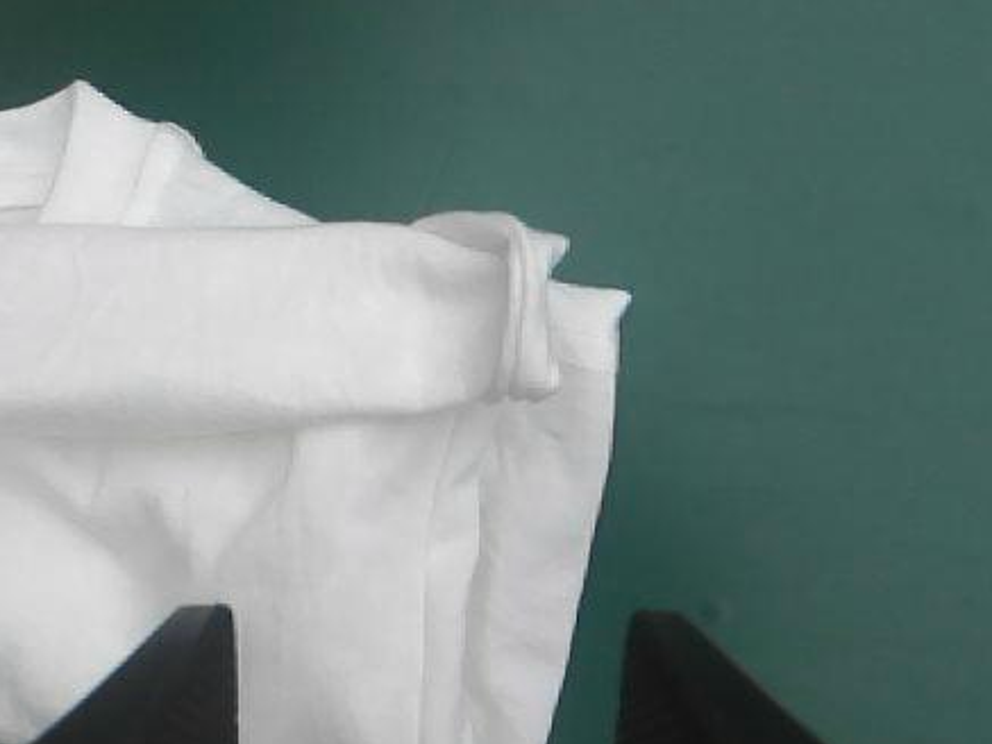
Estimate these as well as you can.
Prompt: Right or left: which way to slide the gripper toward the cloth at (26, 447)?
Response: Left

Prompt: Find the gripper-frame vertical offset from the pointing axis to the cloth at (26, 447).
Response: Down by 3.2cm

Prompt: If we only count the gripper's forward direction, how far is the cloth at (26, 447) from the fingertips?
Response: Approx. 14.0cm

